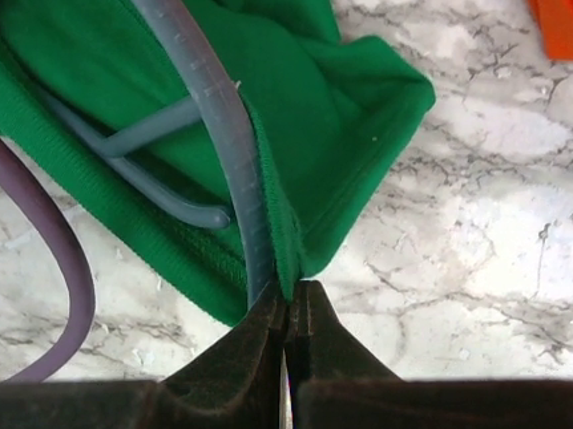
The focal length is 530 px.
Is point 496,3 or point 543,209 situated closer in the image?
point 496,3

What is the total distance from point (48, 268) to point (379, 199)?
198mm

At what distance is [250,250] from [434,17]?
173 millimetres

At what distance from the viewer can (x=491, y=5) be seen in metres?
0.244

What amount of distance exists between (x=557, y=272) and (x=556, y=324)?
3.2 centimetres

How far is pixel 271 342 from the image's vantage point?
96 millimetres

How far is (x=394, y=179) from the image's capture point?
0.900 ft

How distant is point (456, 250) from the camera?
28.1 cm

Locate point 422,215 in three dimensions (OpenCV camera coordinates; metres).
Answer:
(0.073, 0.001, 0.278)

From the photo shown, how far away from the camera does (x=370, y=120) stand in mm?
249

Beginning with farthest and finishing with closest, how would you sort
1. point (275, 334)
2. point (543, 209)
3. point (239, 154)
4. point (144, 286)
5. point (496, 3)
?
point (144, 286), point (543, 209), point (496, 3), point (239, 154), point (275, 334)

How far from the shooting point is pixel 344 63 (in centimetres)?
25.0

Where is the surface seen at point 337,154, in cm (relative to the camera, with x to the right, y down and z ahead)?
(2.4, -2.8, 24.5)

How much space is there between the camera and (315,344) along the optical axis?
94mm

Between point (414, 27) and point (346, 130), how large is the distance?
0.061 meters

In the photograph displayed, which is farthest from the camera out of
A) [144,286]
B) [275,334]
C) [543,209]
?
[144,286]

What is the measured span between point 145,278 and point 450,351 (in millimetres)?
183

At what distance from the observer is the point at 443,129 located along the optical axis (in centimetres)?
26.4

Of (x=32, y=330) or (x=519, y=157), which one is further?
(x=32, y=330)

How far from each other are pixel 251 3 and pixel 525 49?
0.440ft

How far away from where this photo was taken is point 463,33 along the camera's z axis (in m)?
0.250

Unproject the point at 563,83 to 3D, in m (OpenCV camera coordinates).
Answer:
(0.136, -0.065, 0.250)

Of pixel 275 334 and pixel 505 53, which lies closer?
pixel 275 334
